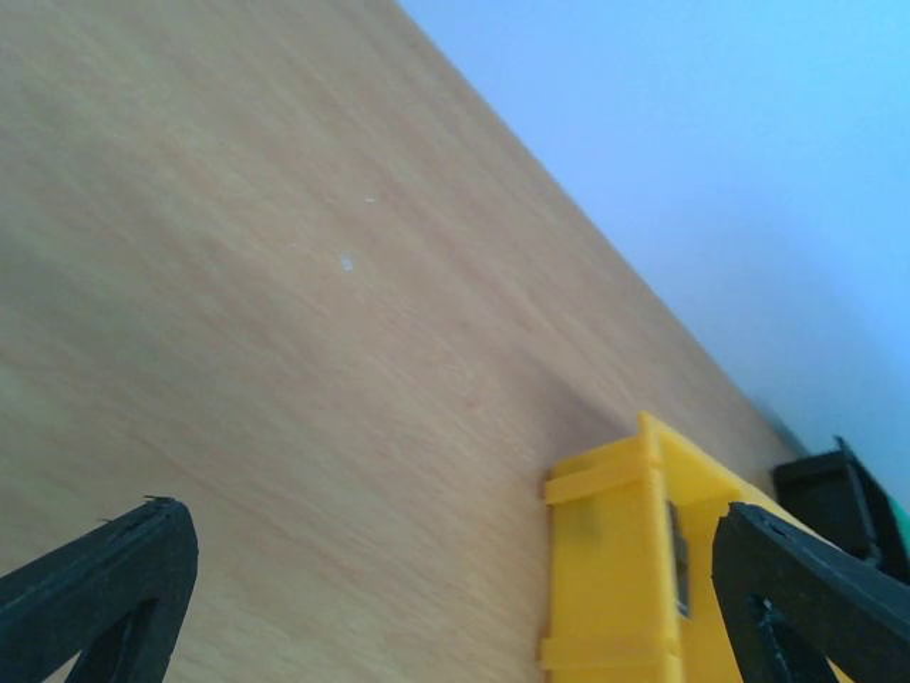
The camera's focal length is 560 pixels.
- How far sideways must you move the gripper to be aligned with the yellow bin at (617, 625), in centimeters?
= 7.7 right
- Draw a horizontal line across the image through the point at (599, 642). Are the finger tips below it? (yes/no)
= No.
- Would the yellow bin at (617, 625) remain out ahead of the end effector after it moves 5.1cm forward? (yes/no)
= Yes.
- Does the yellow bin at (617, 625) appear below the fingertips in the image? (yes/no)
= Yes.
